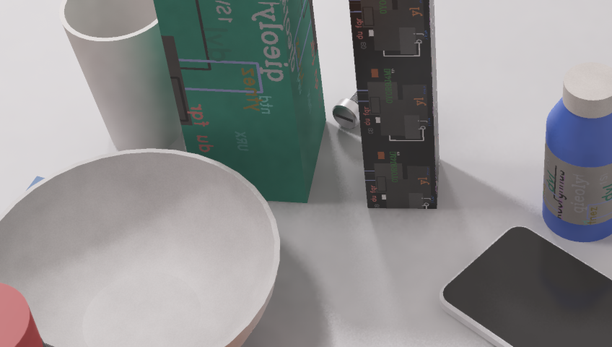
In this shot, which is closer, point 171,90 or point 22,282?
point 22,282

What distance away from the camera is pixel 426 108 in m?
0.745

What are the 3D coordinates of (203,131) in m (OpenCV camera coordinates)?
(-0.059, -0.025, 0.786)

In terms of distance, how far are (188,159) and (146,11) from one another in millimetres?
116

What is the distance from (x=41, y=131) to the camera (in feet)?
2.902

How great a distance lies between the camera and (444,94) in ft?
2.865

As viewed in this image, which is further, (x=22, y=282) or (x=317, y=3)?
(x=317, y=3)

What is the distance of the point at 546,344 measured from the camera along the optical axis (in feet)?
2.359

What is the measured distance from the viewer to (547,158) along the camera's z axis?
75.2 centimetres

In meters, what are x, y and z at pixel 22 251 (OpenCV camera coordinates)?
(-0.162, 0.045, 0.769)

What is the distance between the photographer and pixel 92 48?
0.788 m

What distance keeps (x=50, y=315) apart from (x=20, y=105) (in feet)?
0.638

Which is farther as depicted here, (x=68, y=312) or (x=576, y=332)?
(x=68, y=312)

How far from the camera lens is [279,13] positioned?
0.711 metres

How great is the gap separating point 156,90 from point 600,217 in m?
0.274

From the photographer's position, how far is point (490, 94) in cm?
86.9

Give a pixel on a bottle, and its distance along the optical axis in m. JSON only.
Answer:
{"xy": [580, 156], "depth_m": 0.728}

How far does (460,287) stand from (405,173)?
0.077 meters
